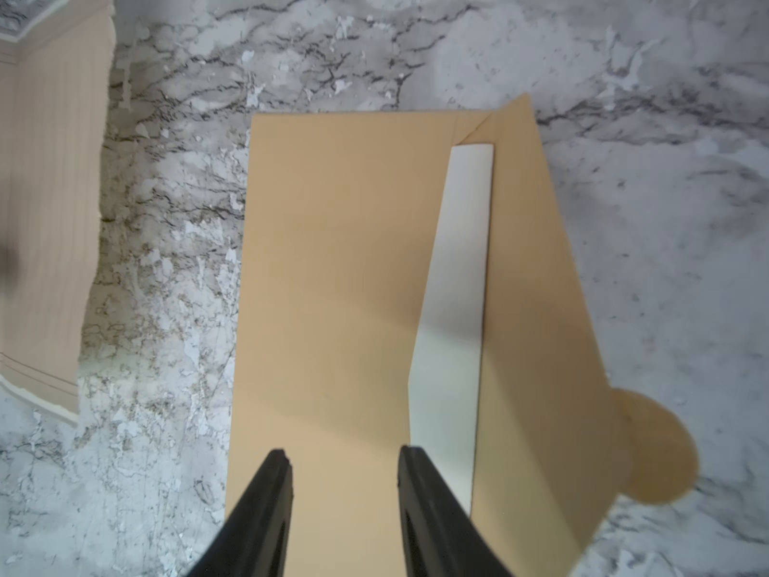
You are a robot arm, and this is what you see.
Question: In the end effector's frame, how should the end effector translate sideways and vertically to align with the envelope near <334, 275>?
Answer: 0.2 centimeters to the left and 2.8 centimeters up

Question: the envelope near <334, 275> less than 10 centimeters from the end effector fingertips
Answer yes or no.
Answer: yes

